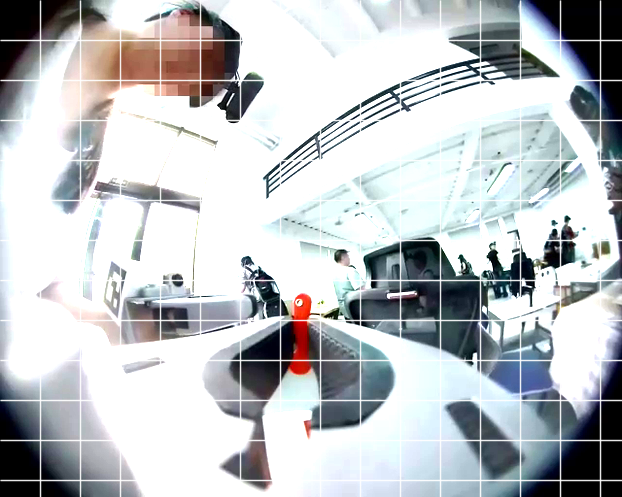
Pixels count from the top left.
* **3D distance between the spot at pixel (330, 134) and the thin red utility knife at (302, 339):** 2.78 metres
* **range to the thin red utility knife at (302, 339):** 0.10 metres
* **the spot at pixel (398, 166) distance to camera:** 1.84 metres
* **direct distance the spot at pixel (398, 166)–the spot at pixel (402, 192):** 0.70 metres
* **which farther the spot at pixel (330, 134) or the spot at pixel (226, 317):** the spot at pixel (330, 134)
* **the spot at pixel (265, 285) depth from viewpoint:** 1.83 metres
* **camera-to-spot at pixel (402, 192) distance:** 2.38 metres
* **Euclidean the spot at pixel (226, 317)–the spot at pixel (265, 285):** 1.82 metres
